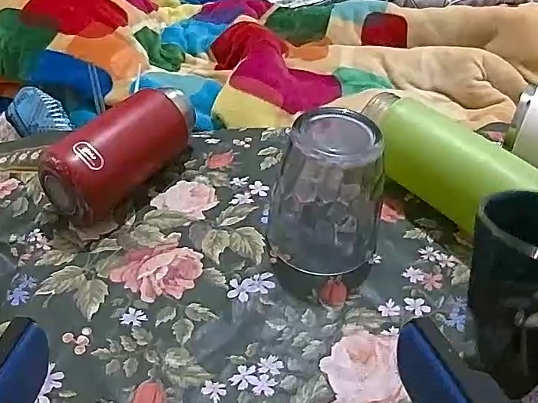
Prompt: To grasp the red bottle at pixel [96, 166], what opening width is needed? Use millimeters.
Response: 55 millimeters

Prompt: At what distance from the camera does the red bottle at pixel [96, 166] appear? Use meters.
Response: 0.293 meters

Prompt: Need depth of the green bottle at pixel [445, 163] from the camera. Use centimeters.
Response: 28.2 centimeters

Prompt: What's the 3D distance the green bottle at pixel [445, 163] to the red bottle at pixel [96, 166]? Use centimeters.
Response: 22.4 centimeters

